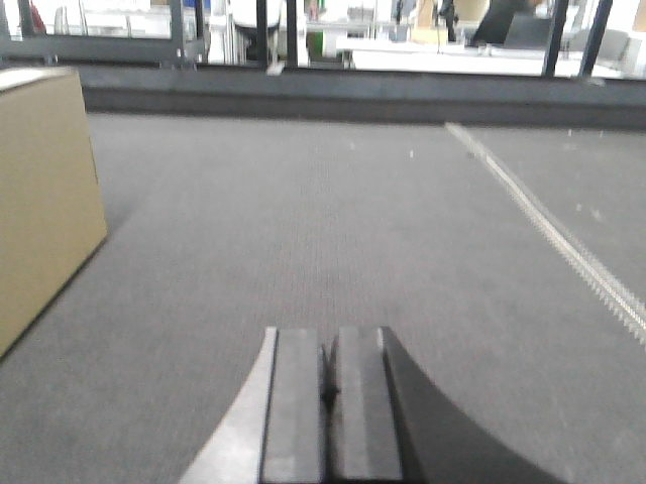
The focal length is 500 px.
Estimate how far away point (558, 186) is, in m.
0.66
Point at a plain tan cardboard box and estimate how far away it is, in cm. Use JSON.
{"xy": [52, 221], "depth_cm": 37.2}
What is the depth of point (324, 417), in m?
0.09
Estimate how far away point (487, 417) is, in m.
0.30
